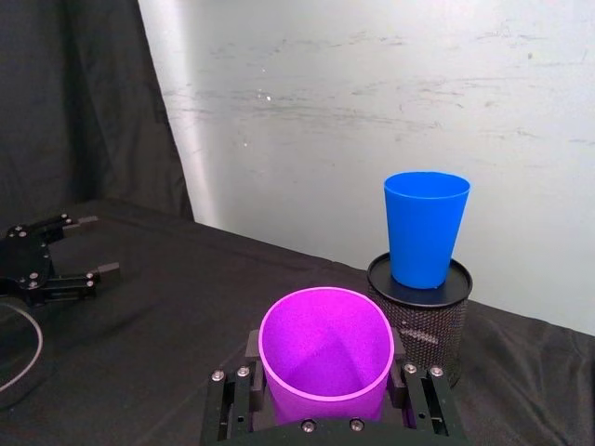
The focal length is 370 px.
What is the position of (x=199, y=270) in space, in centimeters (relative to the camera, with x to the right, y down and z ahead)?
(-13.8, 6.7, 51.9)

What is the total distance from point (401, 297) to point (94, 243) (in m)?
0.535

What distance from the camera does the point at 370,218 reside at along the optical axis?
2.639ft

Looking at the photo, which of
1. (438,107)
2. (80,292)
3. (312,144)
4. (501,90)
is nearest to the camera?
(80,292)

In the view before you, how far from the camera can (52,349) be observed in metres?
0.390

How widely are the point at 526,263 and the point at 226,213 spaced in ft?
2.470

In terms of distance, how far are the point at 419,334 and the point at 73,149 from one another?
798mm

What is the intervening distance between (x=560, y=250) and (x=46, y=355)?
0.761 metres

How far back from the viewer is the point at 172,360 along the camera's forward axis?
36.7 centimetres

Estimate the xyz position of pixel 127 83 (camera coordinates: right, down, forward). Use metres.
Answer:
(-0.390, -0.324, 0.838)

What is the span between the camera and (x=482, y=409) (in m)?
0.296

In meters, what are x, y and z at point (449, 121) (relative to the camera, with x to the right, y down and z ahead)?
(0.267, -0.179, 0.638)

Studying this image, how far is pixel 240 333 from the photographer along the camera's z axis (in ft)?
1.311

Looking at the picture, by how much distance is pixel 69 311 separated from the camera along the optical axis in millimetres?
449

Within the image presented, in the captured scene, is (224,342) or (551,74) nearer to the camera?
(224,342)

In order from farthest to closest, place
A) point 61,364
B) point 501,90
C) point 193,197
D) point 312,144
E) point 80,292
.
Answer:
point 193,197
point 312,144
point 501,90
point 61,364
point 80,292

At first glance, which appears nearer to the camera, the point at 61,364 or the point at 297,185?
the point at 61,364

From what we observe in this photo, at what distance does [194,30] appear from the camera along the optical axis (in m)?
0.864

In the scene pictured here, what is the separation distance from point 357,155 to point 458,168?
0.199 m

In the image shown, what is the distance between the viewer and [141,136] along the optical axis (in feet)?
2.912

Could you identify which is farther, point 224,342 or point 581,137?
point 581,137

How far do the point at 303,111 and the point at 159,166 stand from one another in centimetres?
40.3

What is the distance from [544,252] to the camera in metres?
0.637
